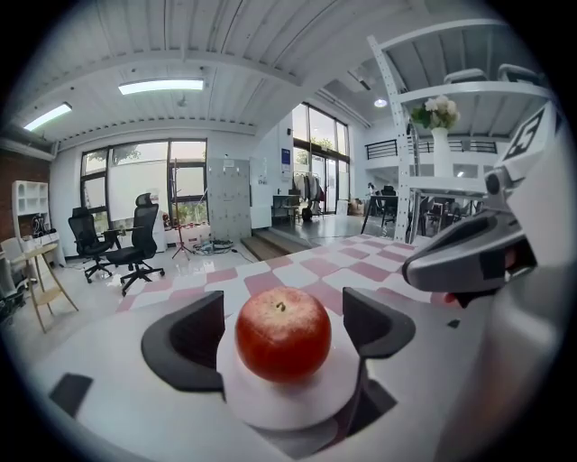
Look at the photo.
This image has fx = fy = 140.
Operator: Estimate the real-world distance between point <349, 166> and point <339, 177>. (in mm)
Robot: About 1135 mm
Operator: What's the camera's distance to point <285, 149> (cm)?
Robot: About 398.2 cm
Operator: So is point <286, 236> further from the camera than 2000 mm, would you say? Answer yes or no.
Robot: Yes
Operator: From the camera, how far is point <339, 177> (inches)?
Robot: About 233.2 in
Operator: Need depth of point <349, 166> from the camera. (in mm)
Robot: About 6277 mm
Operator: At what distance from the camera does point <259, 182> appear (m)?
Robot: About 3.308 m
